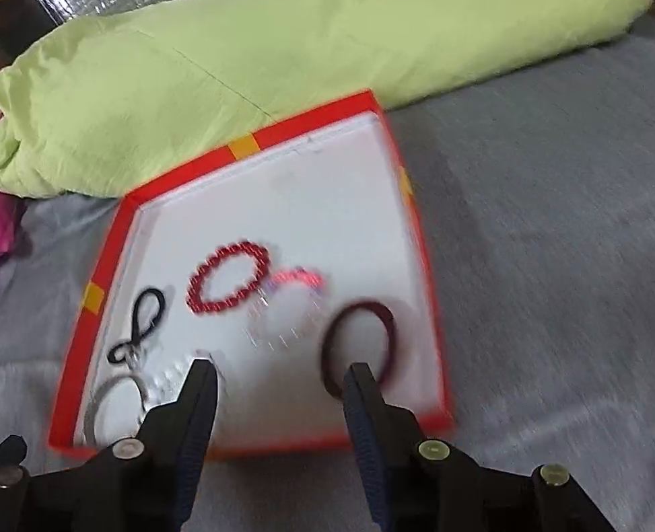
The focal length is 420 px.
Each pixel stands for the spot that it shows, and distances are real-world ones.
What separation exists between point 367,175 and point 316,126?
0.081 metres

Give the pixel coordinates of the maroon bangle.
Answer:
(359, 338)

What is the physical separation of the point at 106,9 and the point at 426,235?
3.239 feet

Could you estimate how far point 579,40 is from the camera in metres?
0.284

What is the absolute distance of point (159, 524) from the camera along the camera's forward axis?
64mm

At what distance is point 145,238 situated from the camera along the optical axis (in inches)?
14.60

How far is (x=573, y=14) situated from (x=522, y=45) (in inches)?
2.43

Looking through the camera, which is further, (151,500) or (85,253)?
(85,253)

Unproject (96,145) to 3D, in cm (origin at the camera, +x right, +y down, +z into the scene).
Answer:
(-24.7, -13.3, 38.6)

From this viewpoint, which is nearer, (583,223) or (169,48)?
(583,223)

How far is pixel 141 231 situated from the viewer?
0.382 m

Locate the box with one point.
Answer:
(108, 260)

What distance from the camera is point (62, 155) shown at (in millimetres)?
384

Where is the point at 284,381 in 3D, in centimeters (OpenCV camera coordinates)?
(-2.3, 6.3, 22.0)

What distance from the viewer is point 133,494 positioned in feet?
0.219

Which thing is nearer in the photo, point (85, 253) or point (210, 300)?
point (210, 300)

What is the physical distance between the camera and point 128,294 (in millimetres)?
329

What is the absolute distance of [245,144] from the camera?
35.5 cm

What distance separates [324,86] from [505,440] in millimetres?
311
